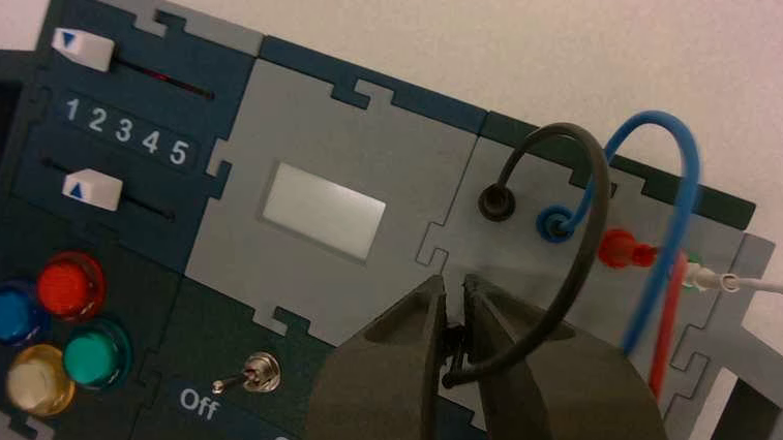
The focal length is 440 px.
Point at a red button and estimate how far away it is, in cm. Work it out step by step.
Location: (72, 277)
Endpoints: (55, 314), (90, 257)
Size in the image = √((90 - 55)² + (314 - 257)²) = 67 px
Real size ≈ 2.8 cm
Depth = focal length × real size / size in the image = 440 × 2.8 / 67 = 18.4 cm
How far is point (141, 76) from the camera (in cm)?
19.1
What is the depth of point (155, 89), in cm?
19.0
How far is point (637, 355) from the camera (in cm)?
15.5
